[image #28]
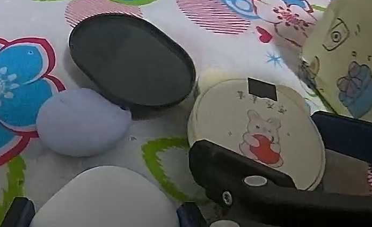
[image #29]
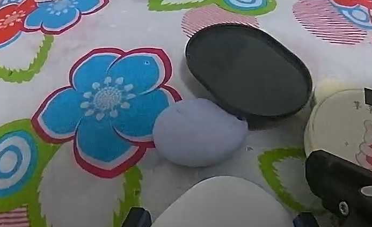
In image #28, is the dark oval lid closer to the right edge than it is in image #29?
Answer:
no
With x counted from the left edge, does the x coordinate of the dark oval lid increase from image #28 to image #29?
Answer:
yes
